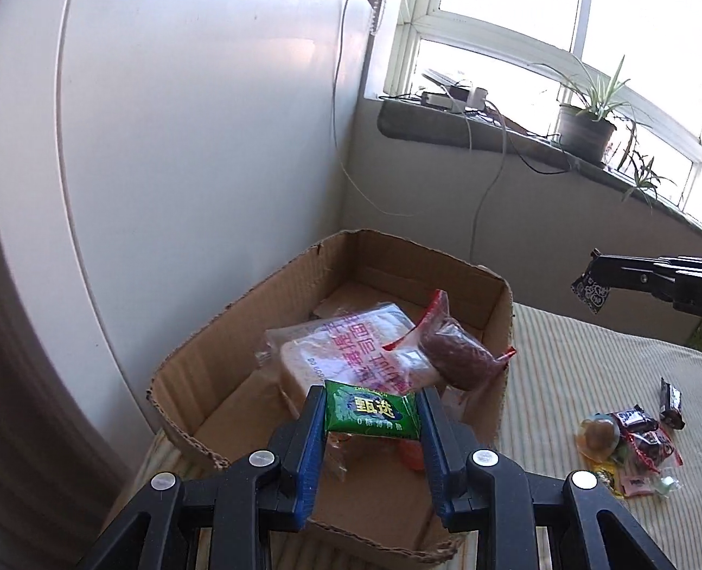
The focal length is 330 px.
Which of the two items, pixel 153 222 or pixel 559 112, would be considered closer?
pixel 153 222

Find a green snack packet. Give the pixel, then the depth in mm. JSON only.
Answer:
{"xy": [372, 410], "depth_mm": 110}

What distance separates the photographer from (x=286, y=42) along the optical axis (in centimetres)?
25.3

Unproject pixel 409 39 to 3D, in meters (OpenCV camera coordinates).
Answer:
(0.213, -0.995, 1.060)

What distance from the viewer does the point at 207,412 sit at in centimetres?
19.2

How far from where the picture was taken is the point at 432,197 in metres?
0.664

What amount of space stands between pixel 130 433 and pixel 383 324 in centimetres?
19.0

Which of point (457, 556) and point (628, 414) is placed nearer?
point (457, 556)

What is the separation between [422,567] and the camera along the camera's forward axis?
9.7cm

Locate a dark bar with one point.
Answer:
(670, 410)

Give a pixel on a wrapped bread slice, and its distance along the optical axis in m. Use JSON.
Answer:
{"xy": [347, 356], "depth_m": 0.205}

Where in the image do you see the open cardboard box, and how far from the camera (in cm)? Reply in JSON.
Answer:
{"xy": [498, 296], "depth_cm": 29.1}

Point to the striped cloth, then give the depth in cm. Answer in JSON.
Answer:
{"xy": [569, 360], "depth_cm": 29.3}

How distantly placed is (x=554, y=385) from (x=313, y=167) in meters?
0.412

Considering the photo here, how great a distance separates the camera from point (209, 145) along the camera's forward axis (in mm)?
205

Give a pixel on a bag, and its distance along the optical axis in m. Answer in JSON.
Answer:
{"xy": [455, 356], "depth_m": 0.192}

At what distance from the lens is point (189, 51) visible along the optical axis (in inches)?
5.66

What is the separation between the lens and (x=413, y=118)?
597 mm

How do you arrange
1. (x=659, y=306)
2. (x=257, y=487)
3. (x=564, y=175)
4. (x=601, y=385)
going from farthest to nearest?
1. (x=659, y=306)
2. (x=564, y=175)
3. (x=601, y=385)
4. (x=257, y=487)

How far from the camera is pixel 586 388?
0.855 feet

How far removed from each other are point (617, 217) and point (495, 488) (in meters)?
0.792

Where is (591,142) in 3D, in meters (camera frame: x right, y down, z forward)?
(0.517, -0.327, 0.544)

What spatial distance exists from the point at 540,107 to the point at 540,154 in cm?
84.5
